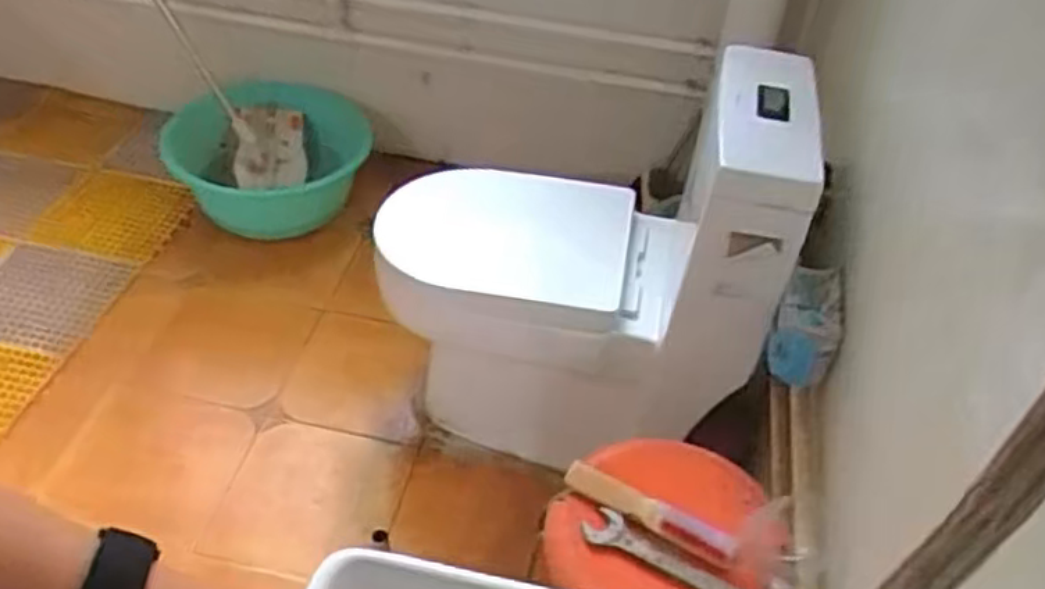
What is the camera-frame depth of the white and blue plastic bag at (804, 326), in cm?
121.3
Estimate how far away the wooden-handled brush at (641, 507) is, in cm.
101.9
